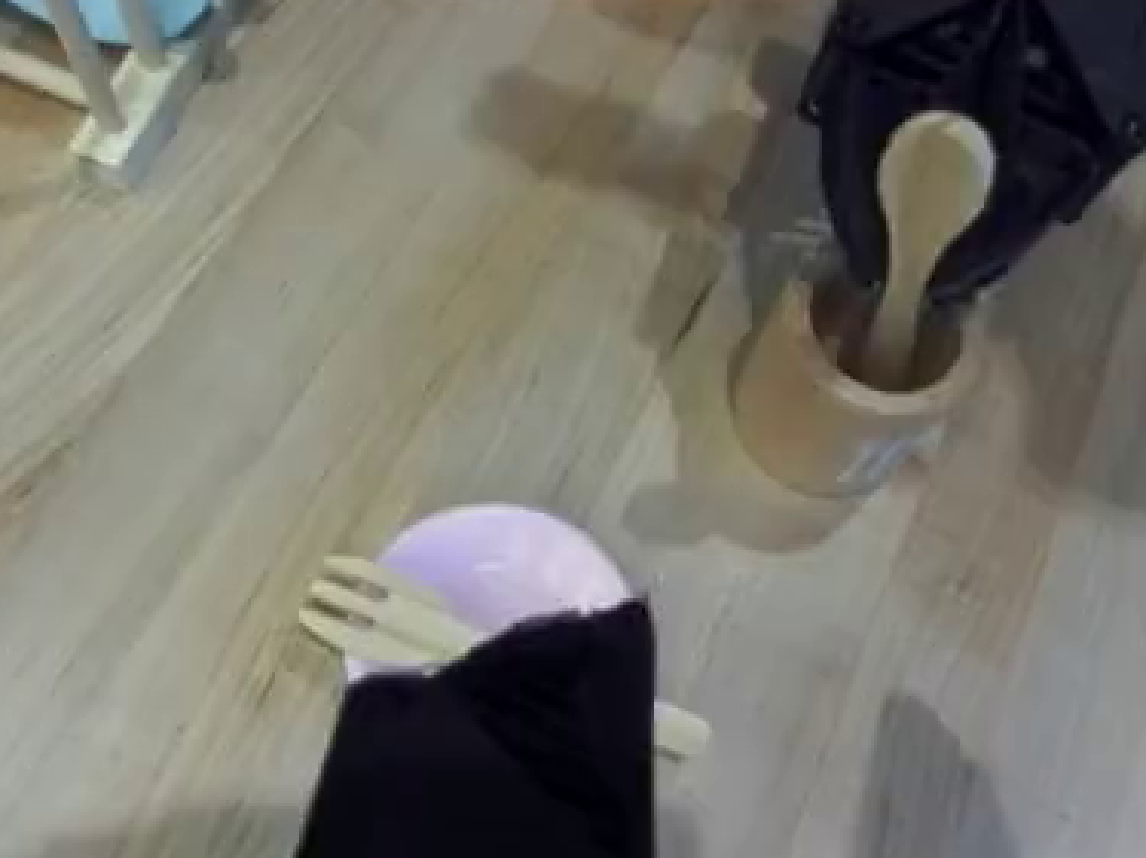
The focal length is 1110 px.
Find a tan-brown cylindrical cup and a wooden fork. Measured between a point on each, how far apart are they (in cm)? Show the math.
Tan-brown cylindrical cup: at (832, 432), depth ≈ 31.3 cm
Wooden fork: at (377, 615), depth ≈ 29.1 cm
Difference across the image ≈ 13.2 cm
Depth difference = 31.3 − 29.1 = 2.2 cm
Straight-line distance = √(difference across the image² + depth difference²) = √(13.2² + 2.2²) = 13.4 cm
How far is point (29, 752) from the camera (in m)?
0.28
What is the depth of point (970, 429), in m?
0.37
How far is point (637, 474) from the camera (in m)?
0.34
